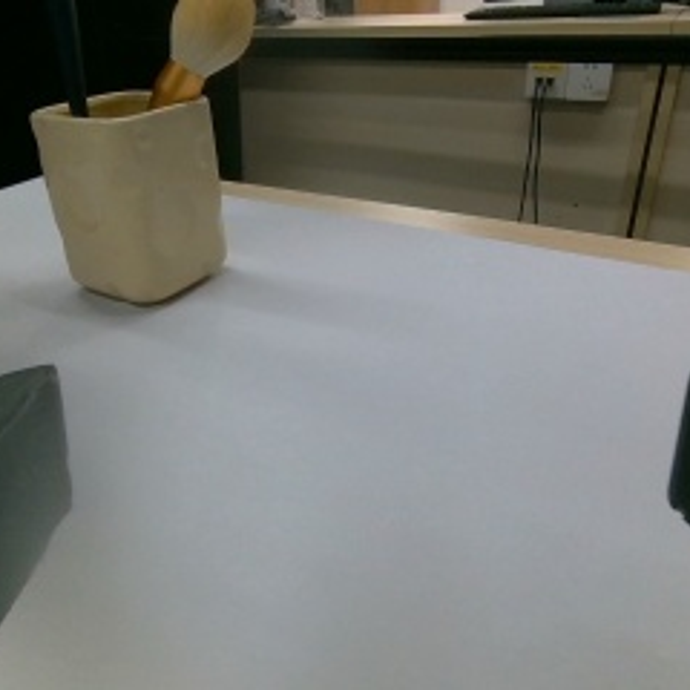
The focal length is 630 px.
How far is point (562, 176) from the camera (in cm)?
141.2
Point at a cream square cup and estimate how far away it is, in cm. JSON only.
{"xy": [127, 156], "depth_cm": 32.4}
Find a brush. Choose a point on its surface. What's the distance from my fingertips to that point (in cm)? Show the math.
Where the fingertips would meet: pixel (362, 380), depth ≈ 11.2 cm
Brush: pixel (196, 53), depth ≈ 33.4 cm
Forward = object depth - fingertip depth = 33.4 - 11.2 = 22.2 cm
Right of the fingertips ≈ -7.1 cm
Down from the fingertips ≈ -16.2 cm
Distance = sqrt(forward^2 + right^2 + down^2) = sqrt(22.2^2 + (-7.1)^2 + (-16.2)^2) = 28.4 cm
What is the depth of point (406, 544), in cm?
20.7
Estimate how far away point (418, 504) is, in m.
0.22
